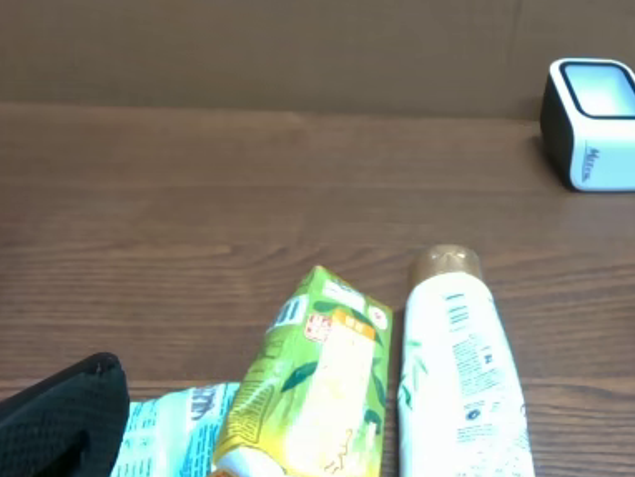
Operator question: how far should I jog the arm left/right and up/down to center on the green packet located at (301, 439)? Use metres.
left 0.040, then down 0.117
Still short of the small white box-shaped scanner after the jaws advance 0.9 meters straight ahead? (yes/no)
no
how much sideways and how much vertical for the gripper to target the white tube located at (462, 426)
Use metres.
right 0.028, then down 0.123
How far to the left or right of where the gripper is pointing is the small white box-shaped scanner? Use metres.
right 0.178
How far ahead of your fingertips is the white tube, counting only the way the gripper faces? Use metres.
0.097
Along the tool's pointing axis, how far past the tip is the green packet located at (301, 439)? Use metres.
0.084
